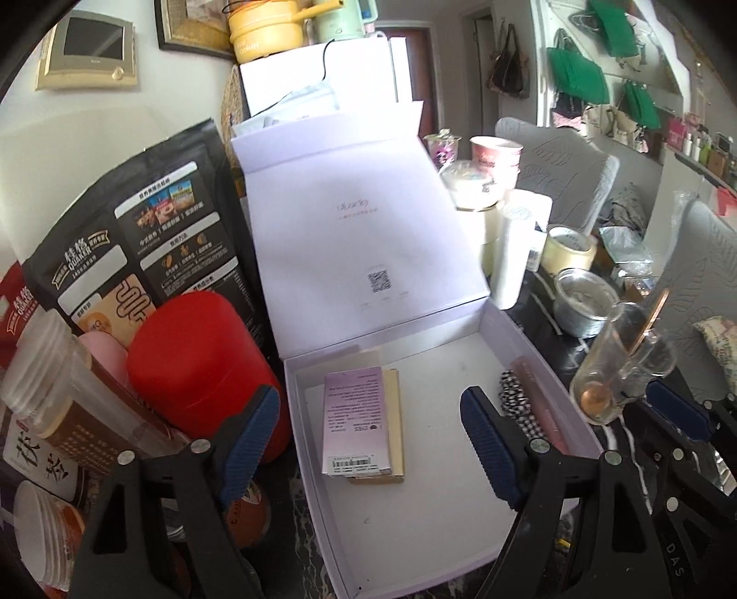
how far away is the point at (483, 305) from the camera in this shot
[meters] Approx. 0.290 meters
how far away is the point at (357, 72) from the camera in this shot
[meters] Approx. 0.614 meters
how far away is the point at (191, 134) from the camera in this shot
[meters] Approx. 0.179 meters
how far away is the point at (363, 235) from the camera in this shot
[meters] Approx. 0.281 meters
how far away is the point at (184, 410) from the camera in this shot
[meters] Approx. 0.147 meters
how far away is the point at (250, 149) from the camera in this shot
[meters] Approx. 0.260 meters
